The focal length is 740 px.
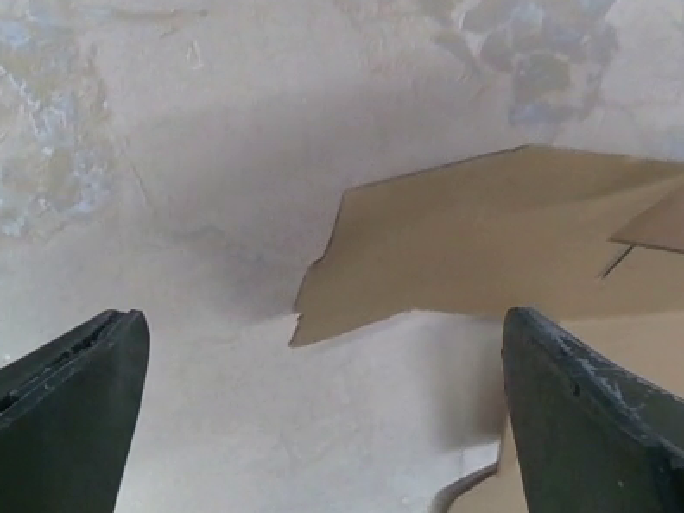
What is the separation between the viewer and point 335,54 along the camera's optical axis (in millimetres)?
278

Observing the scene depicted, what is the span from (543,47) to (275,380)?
0.569 ft

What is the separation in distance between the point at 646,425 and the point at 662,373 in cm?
23.9

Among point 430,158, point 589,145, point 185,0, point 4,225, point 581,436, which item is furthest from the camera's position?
point 589,145

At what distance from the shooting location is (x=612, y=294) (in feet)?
0.922

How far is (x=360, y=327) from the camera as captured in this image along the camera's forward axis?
27.3cm

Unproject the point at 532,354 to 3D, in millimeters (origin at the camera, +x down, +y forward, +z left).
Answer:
(16, 125, -32)

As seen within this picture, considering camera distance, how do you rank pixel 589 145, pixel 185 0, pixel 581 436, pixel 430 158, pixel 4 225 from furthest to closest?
1. pixel 589 145
2. pixel 430 158
3. pixel 185 0
4. pixel 4 225
5. pixel 581 436

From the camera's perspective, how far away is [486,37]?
296 millimetres

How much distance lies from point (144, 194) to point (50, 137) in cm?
3.6

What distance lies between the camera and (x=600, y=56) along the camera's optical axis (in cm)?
31.1

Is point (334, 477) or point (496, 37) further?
point (496, 37)

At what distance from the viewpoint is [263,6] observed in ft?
0.889

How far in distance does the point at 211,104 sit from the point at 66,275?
3.01 inches

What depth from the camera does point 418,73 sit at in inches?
11.28

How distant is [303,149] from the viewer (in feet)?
0.890

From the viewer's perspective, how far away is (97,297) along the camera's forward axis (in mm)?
248

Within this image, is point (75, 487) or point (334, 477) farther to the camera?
point (334, 477)

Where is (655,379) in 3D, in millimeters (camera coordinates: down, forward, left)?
(50, 305, -129)

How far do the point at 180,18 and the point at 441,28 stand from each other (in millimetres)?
102

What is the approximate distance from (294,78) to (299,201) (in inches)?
1.81

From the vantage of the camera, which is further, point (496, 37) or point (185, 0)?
point (496, 37)

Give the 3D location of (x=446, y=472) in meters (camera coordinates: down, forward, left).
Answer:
(0.079, 0.279, -0.039)
